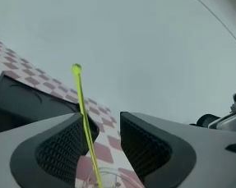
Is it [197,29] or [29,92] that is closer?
[29,92]

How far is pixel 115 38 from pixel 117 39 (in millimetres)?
14

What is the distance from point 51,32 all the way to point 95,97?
0.571 meters

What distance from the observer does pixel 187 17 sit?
957 mm

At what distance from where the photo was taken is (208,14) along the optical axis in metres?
1.019

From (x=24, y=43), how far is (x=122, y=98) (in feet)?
2.745

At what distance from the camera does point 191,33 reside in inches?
39.18

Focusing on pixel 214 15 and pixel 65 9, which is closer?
pixel 65 9

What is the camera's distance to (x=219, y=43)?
1.120m

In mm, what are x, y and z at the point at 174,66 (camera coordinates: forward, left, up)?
(1012, -487, 208)

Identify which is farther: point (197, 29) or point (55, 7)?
point (197, 29)

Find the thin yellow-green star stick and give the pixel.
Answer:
(88, 144)

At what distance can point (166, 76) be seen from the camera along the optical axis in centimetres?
100.8

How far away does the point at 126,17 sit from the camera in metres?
0.823

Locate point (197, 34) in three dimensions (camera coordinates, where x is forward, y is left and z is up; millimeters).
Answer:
(1014, -788, 521)

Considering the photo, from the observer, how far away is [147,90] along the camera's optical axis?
99.3 cm

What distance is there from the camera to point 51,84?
2.136ft

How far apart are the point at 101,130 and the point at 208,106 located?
4.002 ft
